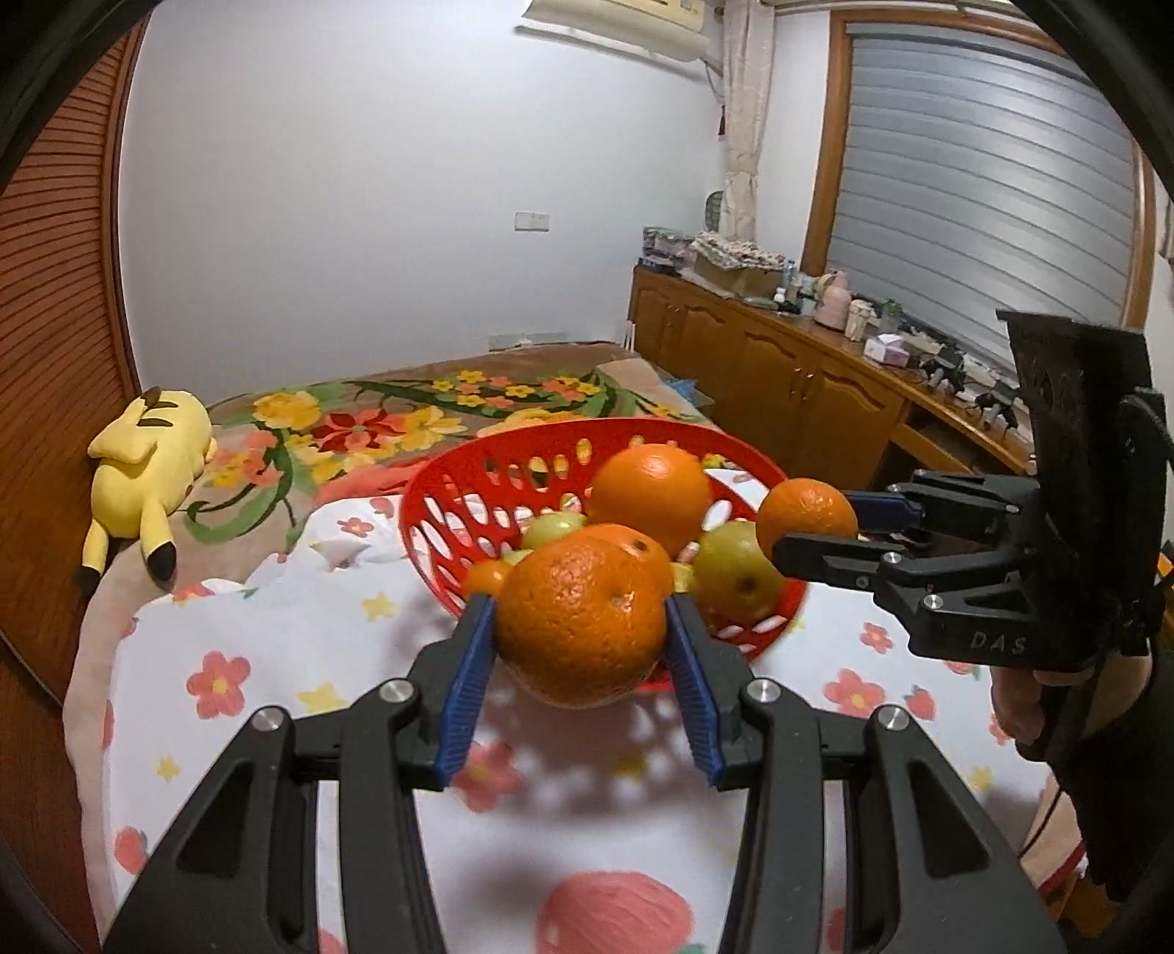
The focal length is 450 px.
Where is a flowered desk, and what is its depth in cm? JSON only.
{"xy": [243, 638], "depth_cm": 23.0}
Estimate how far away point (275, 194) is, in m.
1.18
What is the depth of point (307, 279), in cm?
146.6
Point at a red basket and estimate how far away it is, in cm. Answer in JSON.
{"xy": [469, 500], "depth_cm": 30.5}
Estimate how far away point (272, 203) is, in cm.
119.5
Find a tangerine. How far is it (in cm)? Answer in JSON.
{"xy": [580, 623], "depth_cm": 9.8}
